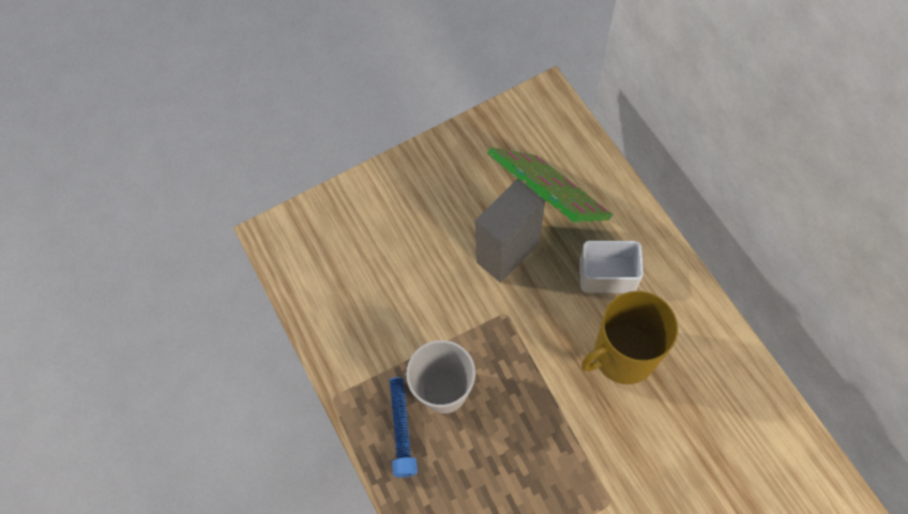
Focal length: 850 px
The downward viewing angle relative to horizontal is 67 deg.
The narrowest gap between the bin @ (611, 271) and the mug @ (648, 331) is 0.044 m.
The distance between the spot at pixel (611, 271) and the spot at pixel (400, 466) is 0.395 m.
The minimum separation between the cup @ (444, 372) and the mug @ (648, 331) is 0.136 m.
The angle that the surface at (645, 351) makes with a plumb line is 90 deg.
